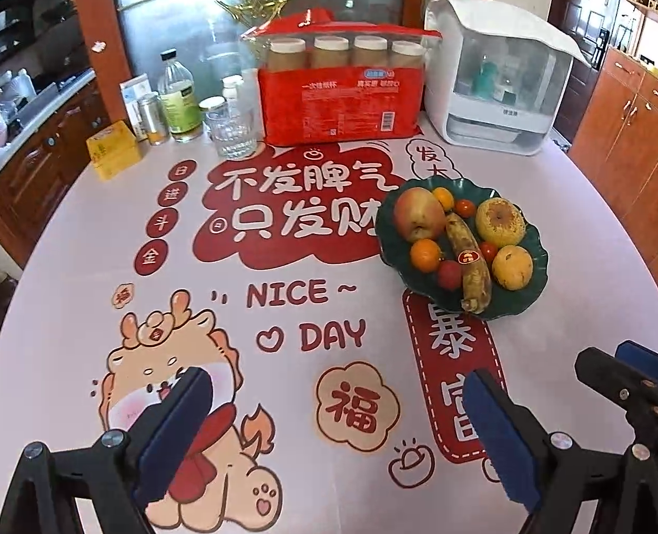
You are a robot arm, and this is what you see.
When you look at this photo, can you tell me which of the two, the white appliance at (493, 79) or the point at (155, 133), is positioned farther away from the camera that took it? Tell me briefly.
The point at (155, 133), I'd say.
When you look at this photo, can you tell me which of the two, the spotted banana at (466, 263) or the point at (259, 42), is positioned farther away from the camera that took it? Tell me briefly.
The point at (259, 42), I'd say.
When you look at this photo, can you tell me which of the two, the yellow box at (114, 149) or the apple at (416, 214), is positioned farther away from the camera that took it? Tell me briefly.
The yellow box, I'd say.
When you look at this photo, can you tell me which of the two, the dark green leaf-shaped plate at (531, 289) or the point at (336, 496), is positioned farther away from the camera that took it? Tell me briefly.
The dark green leaf-shaped plate at (531, 289), I'd say.
